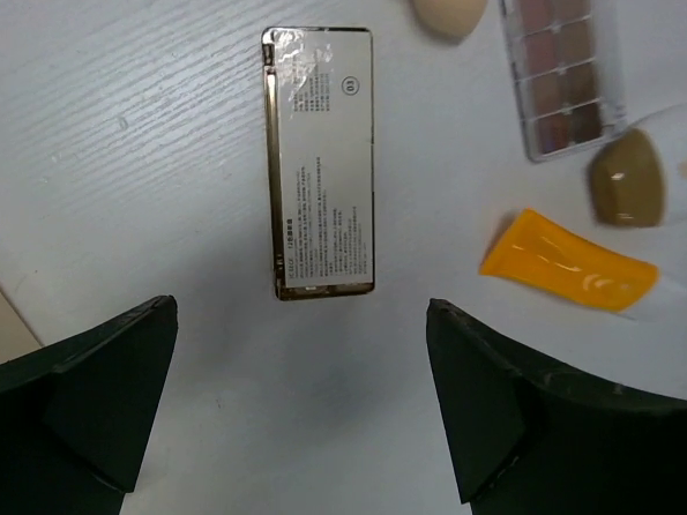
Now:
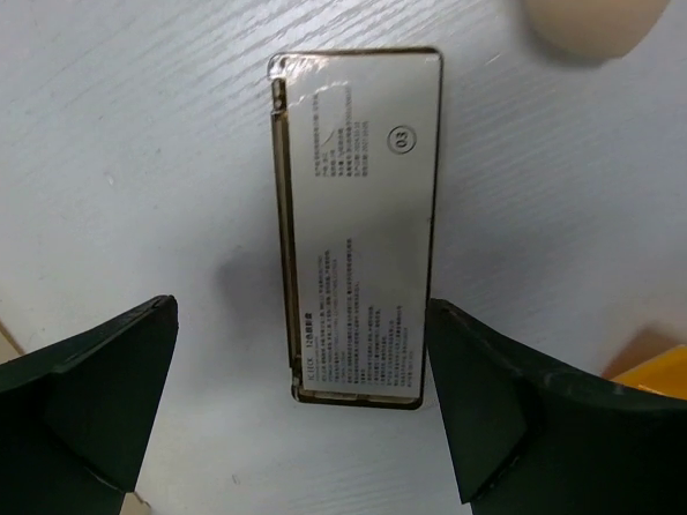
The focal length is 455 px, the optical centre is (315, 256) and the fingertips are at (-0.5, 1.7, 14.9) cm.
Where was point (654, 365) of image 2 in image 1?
[513, 230]
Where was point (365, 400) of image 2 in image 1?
[333, 290]
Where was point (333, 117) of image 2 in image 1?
[306, 70]
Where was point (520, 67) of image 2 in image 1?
[412, 45]
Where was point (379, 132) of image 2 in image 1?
[336, 80]
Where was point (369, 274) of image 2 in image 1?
[333, 183]
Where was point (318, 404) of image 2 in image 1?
[296, 301]
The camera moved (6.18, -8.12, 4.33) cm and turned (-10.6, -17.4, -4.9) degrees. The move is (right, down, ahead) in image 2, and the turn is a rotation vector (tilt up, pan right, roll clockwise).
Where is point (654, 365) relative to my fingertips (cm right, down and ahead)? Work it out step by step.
In image 1: (513, 230)
Lens distortion: small
With the camera's turn undone = (513, 230) rotated by (10.6, 17.4, 4.9) degrees = (725, 156)
Disparity in y = 156 - 365 = -209 px
Pixels from centre = 156 - 256 = -100 px
Depth = (focal length · move down - pixels from centre · move ahead) / disparity = (455 · (-8.12) - (-100) · 4.33) / (-209) = (-3694.6 - (-433)) / (-209) = -3261.6 / (-209) = 15.6 cm
Right of the camera ≈ 11.8 cm
Down from the camera ≈ 3.8 cm
Offset = (right, down, depth) - fingertips = (11.8, 3.8, 15.6) - (-0.5, 1.7, 14.9) = (12.3, 2.1, 0.7) cm
Between the fingers? no
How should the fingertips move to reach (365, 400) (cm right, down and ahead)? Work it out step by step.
In image 1: (333, 290)
Lens distortion: small
With the camera's turn undone = (333, 290) rotated by (10.6, 17.4, 4.9) degrees = (479, 212)
Disparity in y = 212 - 400 = -188 px
Pixels from centre = 212 - 256 = -44 px
Depth = (focal length · move down - pixels from centre · move ahead) / disparity = (455 · (-8.12) - (-44) · 4.33) / (-188) = (-3694.6 - (-190.52)) / (-188) = -3504.08 / (-188) = 18.6 cm
Right of the camera = (x - centre x) · depth / focal length = (365 - 315) · 18.6 / 455 = 2.0 cm
Down from the camera = (y - centre y) · depth / focal length = (400 - 256) · 18.6 / 455 = 5.9 cm
Offset = (right, down, depth) - fingertips = (2.0, 5.9, 18.6) - (-0.5, 1.7, 14.9) = (2.5, 4.2, 3.7) cm
Between the fingers? no
